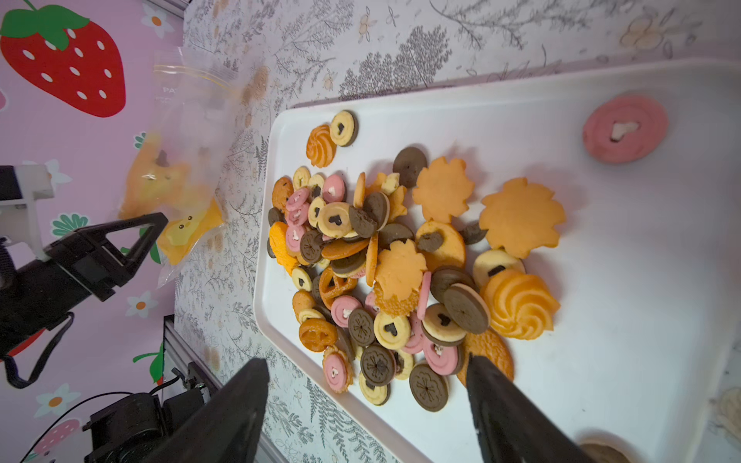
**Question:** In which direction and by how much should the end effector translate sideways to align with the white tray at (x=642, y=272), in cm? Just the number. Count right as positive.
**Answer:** 14

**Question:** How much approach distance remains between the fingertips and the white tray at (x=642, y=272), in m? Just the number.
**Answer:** 0.05

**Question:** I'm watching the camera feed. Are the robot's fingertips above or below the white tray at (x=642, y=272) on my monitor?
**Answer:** below

